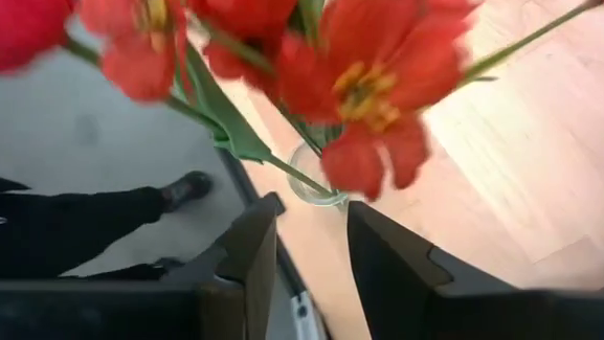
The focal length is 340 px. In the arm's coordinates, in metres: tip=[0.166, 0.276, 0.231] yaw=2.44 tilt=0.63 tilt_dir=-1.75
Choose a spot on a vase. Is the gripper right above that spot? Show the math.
Vase: at (305, 161)
Spot straight below the gripper: (377, 212)
Gap right in the picture ~ -0.074 m
Gap up in the picture ~ 0.055 m
Picture right, in the arm's axes = (cos(yaw), sin(yaw)) = (cos(2.44), sin(2.44)) = (-0.764, 0.645)
Picture up, in the arm's axes = (-sin(yaw), cos(yaw)) = (-0.645, -0.764)
Move = gap right * picture right + gap up * picture up = -0.074 * (-0.764, 0.645) + 0.055 * (-0.645, -0.764) = (0.021, -0.090) m
Target = tip + move = (0.166, 0.276) + (0.021, -0.090) = (0.187, 0.186) m
Distance to move = sqrt(0.021**2 + (-0.090)**2) = 0.092 m
Lined up (within 0.02 m)? 0.092 >= 0.02, so no
